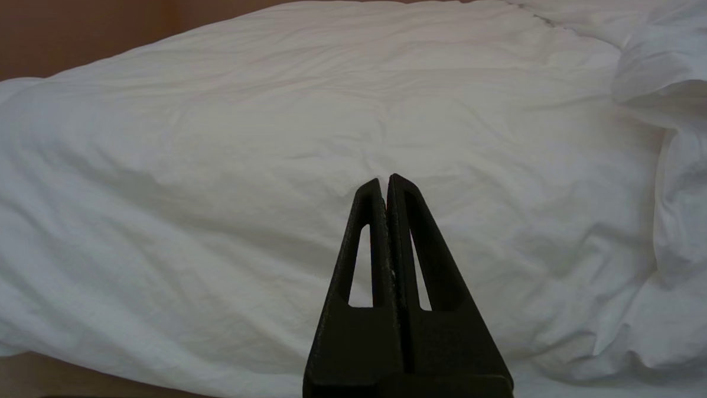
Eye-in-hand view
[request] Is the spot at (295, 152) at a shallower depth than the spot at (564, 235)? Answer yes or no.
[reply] No.
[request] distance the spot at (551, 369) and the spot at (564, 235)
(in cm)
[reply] ~14.9 cm.
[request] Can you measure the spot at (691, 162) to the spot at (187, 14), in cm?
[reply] ~285.3 cm.
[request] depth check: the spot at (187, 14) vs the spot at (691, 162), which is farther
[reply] The spot at (187, 14).
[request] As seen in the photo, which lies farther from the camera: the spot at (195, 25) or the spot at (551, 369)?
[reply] The spot at (195, 25).
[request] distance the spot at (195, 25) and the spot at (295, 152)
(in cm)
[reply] ~254.6 cm.
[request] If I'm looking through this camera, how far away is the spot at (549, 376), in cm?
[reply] ~41.9 cm.
